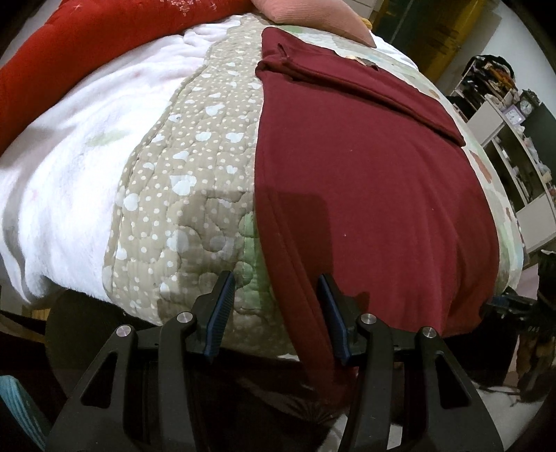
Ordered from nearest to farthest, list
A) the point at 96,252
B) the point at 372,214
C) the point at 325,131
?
the point at 96,252, the point at 372,214, the point at 325,131

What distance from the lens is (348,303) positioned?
0.287 ft

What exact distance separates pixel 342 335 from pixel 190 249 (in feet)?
0.29

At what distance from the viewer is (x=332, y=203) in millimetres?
142

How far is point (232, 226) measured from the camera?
0.413 feet

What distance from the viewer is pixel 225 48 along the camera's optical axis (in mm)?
244

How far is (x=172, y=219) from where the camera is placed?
0.12m

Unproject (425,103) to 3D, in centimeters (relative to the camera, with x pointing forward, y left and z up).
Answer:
(26.7, -27.4, 22.6)

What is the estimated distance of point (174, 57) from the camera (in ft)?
0.75

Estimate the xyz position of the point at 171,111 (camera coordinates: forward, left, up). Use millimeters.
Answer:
(160, 96, 107)

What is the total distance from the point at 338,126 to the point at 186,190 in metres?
0.15

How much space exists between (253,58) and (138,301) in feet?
1.11

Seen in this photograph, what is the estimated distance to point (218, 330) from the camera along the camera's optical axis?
7.8cm

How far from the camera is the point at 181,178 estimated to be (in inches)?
5.08

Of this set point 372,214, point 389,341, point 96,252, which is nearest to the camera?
point 389,341

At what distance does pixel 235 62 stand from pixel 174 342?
31.8cm

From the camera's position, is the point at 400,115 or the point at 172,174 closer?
the point at 172,174

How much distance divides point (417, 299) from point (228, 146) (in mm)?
185

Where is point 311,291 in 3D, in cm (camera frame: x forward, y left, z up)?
(10.2, -1.8, -3.1)

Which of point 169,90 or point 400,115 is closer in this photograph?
point 169,90

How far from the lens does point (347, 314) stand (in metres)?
0.08

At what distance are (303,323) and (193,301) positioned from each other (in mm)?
60
